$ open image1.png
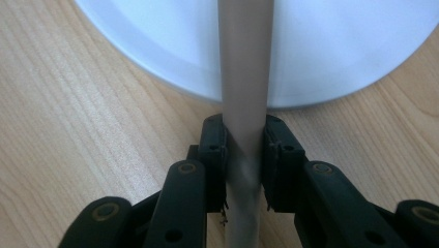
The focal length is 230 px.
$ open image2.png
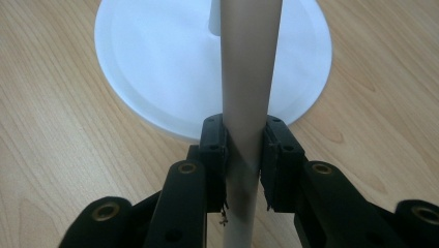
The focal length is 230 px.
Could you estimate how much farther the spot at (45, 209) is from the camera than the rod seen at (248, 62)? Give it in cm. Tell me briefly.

Around 8 centimetres deeper.

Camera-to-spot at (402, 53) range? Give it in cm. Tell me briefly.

Maybe 23 centimetres.

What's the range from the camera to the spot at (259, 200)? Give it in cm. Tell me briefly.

Somewhere near 17 centimetres.

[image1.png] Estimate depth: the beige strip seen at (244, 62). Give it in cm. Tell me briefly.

Roughly 7 centimetres from the viewpoint.

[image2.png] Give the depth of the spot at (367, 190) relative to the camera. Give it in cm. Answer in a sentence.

It's roughly 18 centimetres from the lens.

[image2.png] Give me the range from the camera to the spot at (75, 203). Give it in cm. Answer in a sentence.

It's about 15 centimetres away.

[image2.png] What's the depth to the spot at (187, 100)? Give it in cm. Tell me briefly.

18 centimetres from the camera.

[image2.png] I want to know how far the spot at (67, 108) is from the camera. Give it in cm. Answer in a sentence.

It's about 17 centimetres away.

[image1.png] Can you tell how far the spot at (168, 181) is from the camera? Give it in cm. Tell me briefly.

7 centimetres.

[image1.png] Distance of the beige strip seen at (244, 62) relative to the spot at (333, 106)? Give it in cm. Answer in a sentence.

I get 7 centimetres.

